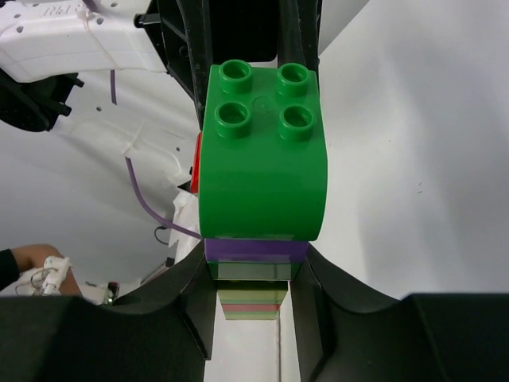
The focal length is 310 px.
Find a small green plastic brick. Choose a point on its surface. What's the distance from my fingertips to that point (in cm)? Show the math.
Where the fingertips would meet: pixel (254, 240), depth ≈ 14.9 cm
Small green plastic brick: pixel (262, 183), depth ≈ 7.6 cm
Ahead = object depth − fingertip depth = 7.6 − 14.9 = -7.3 cm
Right of the fingertips ≈ 0.3 cm
Down from the fingertips ≈ -2.4 cm
Distance = √(ahead² + right² + down²) = √((-7.3)² + 0.3² + (-2.4)²) = 7.7 cm
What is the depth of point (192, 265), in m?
0.101
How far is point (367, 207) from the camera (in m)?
0.381
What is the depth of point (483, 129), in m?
0.290
